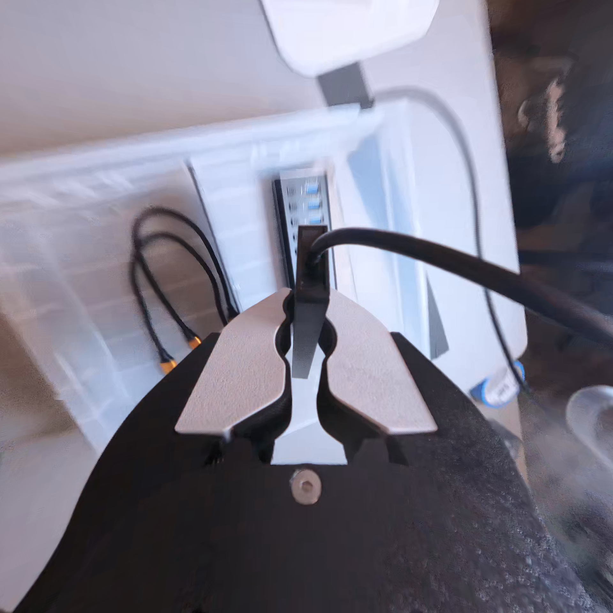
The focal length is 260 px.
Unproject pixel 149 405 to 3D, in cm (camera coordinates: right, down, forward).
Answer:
(-4.2, 2.7, 6.9)

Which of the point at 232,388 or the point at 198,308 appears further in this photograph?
the point at 198,308

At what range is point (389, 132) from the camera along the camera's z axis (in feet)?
0.581

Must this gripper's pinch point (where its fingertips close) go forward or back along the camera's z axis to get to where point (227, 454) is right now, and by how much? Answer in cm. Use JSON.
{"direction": "back", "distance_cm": 8.6}

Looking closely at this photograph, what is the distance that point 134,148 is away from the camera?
135mm

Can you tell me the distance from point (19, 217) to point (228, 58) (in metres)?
0.209

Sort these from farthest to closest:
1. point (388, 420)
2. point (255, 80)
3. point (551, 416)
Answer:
point (551, 416) → point (255, 80) → point (388, 420)

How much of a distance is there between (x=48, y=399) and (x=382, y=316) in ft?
1.177

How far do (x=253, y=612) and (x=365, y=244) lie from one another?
7.4 cm

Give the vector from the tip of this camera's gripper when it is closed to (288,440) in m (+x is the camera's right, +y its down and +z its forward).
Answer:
(-0.023, 0.184, 0.193)

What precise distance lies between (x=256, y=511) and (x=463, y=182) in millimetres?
377

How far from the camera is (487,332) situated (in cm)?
38.7

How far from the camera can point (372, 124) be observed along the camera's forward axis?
17.7 centimetres

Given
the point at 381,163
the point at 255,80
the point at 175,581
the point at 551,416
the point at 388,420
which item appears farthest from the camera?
the point at 551,416

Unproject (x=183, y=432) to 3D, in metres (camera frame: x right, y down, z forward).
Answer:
(-0.030, 0.031, 0.063)

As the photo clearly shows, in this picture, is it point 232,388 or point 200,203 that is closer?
point 232,388

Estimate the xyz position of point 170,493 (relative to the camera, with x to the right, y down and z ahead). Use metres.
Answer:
(-0.026, 0.035, 0.048)

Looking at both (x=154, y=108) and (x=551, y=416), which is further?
(x=551, y=416)

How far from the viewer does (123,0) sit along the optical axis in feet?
0.626

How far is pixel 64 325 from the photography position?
0.680 feet

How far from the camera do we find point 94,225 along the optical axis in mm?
219

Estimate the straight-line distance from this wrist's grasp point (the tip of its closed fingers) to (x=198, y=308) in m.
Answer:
0.158

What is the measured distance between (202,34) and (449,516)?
32.3cm

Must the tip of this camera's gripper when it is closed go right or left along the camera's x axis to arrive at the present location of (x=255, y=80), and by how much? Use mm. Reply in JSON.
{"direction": "left", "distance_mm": 44}

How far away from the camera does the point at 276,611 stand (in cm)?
3.7

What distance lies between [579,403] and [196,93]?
16.74 inches

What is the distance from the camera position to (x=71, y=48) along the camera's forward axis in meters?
0.189
